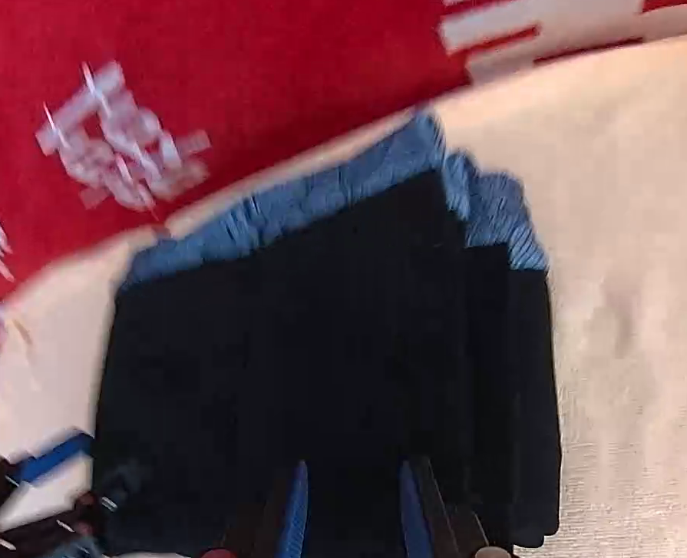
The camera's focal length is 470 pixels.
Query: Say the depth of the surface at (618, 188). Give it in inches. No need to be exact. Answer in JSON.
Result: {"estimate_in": 8}
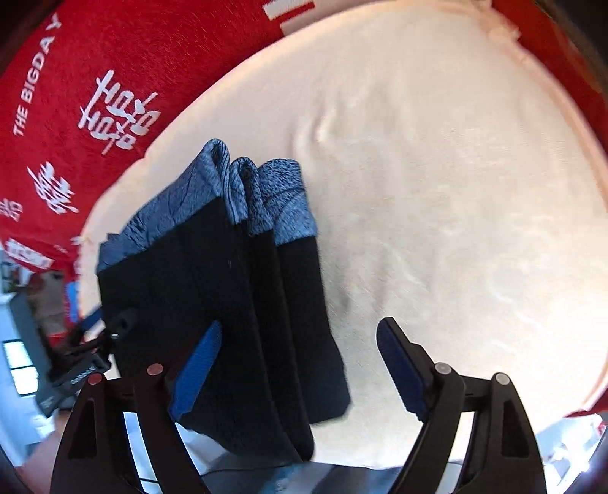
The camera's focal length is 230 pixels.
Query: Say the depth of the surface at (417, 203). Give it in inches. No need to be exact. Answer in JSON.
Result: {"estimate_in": 5}
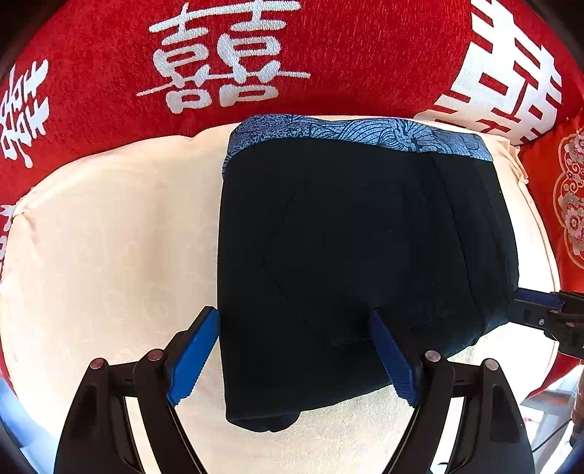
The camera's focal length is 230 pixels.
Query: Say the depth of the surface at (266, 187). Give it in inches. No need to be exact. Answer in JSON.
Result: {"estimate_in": 5}
